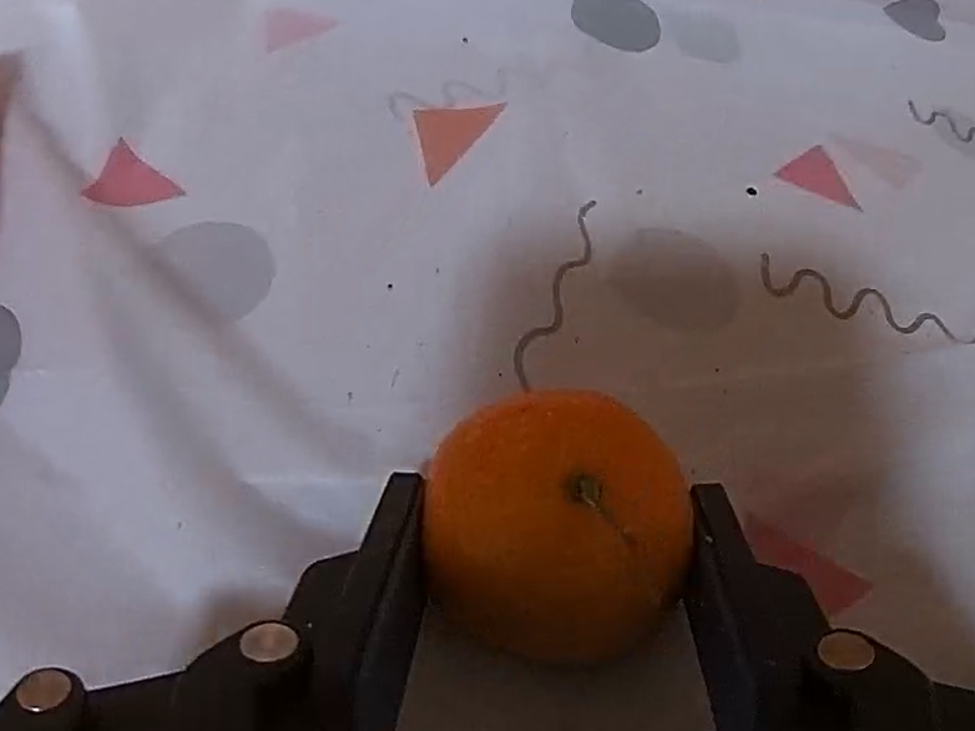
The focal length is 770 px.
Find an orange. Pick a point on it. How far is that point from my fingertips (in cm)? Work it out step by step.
Where the fingertips would meet: at (548, 498), depth ≈ 13.1 cm
Orange: at (559, 523), depth ≈ 9.5 cm
Ahead = object depth − fingertip depth = 9.5 − 13.1 = -3.6 cm
Right of the fingertips ≈ 0.1 cm
Down from the fingertips ≈ -0.6 cm
Distance = √(ahead² + right² + down²) = √((-3.6)² + 0.1² + (-0.6)²) = 3.7 cm
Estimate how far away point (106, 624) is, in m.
0.098
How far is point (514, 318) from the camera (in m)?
0.157
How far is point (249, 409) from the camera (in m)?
0.131
